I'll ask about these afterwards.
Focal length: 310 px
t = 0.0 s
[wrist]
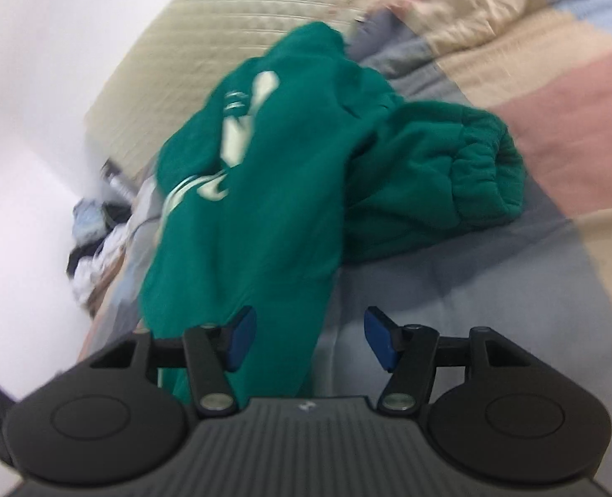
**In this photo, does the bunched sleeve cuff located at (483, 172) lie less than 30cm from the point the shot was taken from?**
Yes

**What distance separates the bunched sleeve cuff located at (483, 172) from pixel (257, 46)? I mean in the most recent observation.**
~83.6cm

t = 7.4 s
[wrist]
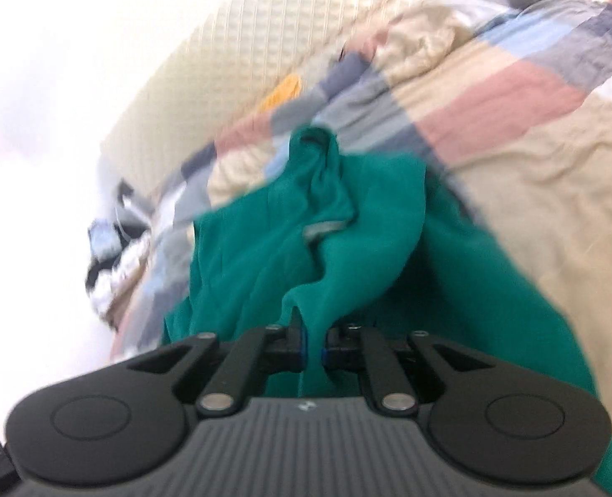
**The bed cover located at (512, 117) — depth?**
About 30.3cm from the camera.

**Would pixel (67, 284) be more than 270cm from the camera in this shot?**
No

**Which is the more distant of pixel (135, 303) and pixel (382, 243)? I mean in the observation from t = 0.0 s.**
Pixel (135, 303), it's more distant.

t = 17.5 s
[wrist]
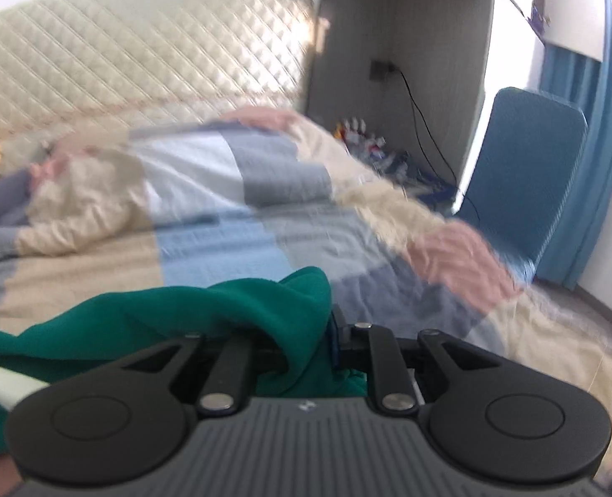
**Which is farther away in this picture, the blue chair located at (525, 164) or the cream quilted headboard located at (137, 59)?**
The more distant is the blue chair.

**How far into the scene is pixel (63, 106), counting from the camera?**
That's 55.6cm.

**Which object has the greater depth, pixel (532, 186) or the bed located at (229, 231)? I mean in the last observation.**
Pixel (532, 186) is farther.

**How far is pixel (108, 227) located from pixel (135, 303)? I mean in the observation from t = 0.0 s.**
~76.9cm

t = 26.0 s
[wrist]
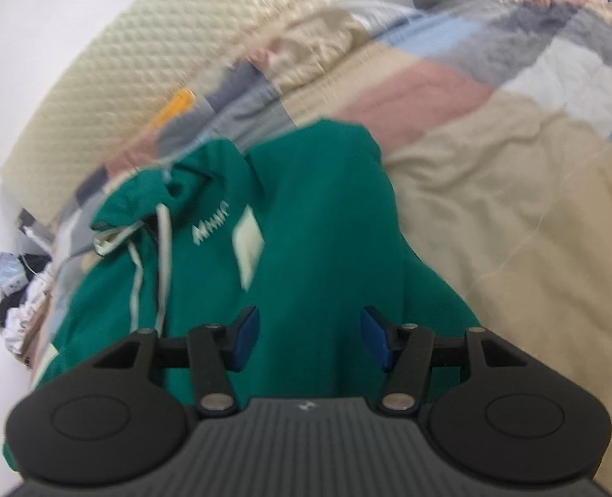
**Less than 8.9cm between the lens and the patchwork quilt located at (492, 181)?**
No

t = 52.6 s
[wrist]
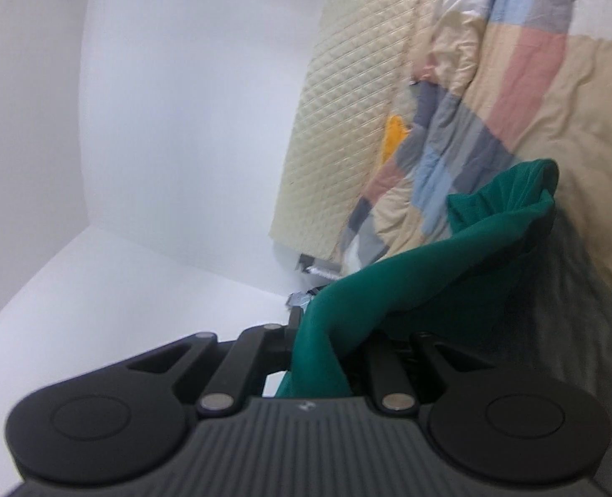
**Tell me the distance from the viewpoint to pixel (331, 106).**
Approximately 121.4cm.

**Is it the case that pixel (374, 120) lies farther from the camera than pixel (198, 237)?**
No

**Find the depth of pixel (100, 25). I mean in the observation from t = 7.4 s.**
Estimated at 82.8cm.

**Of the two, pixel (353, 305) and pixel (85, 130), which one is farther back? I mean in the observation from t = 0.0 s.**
Farther: pixel (85, 130)

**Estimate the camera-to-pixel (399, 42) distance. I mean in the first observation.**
Roughly 41.0cm from the viewpoint.

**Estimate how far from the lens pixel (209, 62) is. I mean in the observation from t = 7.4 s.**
Roughly 91.8cm from the viewpoint.

